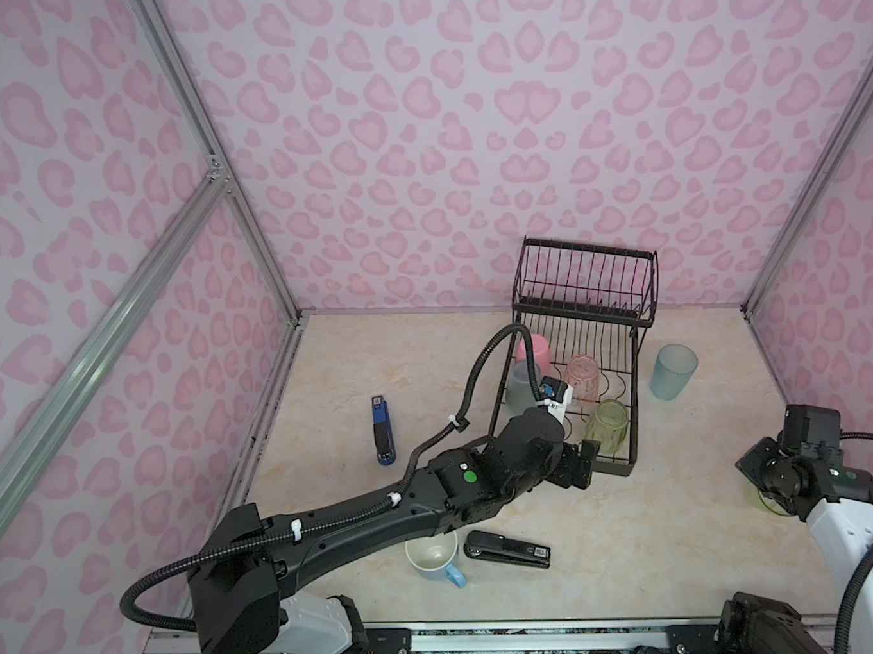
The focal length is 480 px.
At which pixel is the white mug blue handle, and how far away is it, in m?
(432, 558), 0.839 m
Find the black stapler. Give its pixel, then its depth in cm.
(479, 544), 80.6 cm
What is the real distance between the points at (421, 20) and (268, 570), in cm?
82.7
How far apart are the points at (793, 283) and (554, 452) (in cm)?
87.6
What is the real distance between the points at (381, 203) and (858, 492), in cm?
94.8
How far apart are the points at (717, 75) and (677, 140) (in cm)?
12.2
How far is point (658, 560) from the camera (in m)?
0.843
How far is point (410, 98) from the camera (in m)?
0.881
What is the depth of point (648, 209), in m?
1.055
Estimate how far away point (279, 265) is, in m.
1.149
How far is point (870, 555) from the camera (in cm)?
47.2
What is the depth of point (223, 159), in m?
0.922
